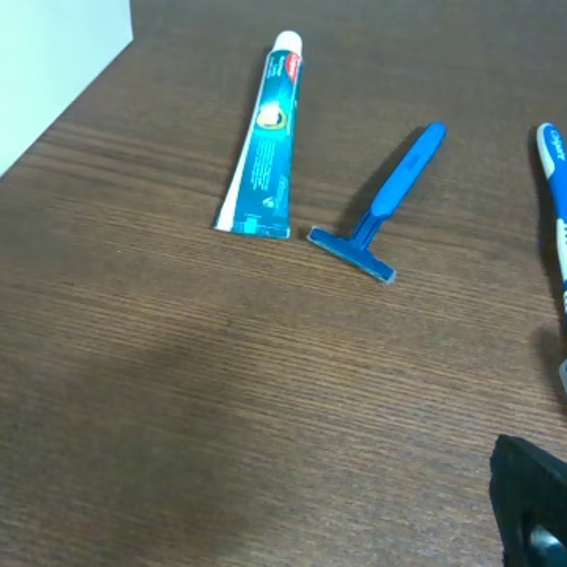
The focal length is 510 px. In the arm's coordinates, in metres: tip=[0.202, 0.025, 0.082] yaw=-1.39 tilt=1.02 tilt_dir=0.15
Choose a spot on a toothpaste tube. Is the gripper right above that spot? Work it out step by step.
Toothpaste tube: pixel (254, 207)
Spot straight below the gripper: (204, 538)
Offset right in the picture ~ 0.020 m
Offset up in the picture ~ 0.141 m
Picture right, in the arm's axes = (cos(yaw), sin(yaw)) = (cos(-1.39), sin(-1.39)) = (0.180, -0.984)
Picture up, in the arm's axes = (-sin(yaw), cos(yaw)) = (0.984, 0.180)
Move = offset right * picture right + offset up * picture up = 0.020 * (0.180, -0.984) + 0.141 * (0.984, 0.180) = (0.142, 0.006) m
Target = tip + move = (0.202, 0.025) + (0.142, 0.006) = (0.344, 0.031) m
Length of the move = sqrt(0.142**2 + 0.006**2) = 0.142 m
Lined up (within 0.02 m)? 0.142 >= 0.02, so no
